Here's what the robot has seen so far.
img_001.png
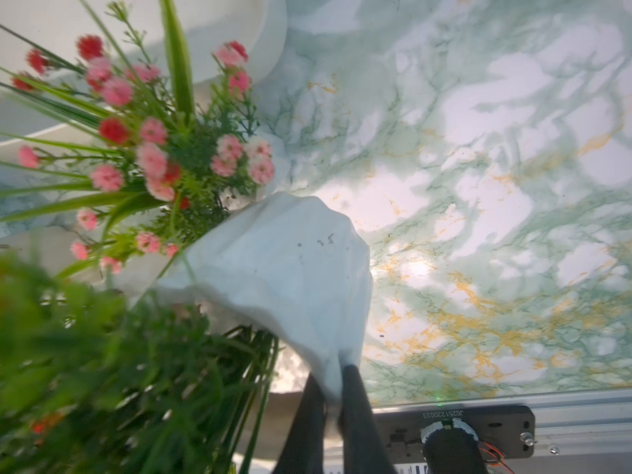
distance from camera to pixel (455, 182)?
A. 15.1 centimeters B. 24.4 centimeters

B

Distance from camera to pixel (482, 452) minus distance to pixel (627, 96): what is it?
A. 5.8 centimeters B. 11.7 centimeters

B

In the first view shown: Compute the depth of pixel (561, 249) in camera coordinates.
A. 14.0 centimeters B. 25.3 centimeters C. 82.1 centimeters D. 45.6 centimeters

B

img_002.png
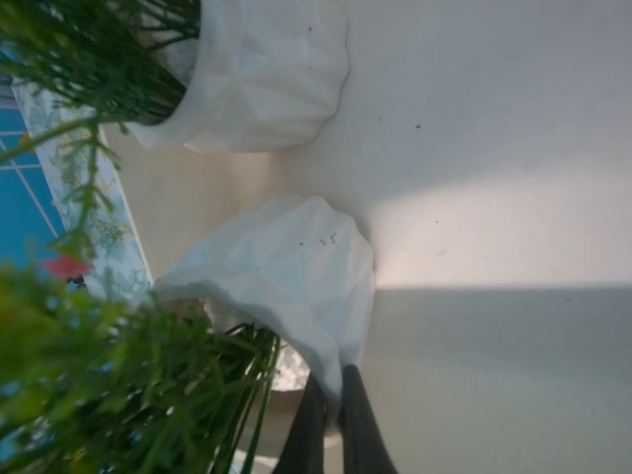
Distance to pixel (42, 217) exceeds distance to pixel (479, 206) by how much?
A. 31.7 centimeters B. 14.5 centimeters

A

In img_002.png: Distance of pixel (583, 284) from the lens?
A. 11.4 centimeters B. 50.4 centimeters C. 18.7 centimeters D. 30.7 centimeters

A

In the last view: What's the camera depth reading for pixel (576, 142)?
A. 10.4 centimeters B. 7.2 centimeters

A

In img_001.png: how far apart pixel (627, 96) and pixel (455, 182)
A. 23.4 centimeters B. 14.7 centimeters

B

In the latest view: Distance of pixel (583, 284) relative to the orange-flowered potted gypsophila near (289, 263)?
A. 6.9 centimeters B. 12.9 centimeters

B

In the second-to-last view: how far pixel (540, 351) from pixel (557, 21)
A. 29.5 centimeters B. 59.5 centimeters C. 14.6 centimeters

A

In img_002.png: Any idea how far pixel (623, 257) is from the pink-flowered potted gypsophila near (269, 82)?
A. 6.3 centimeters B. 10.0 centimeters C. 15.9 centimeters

C

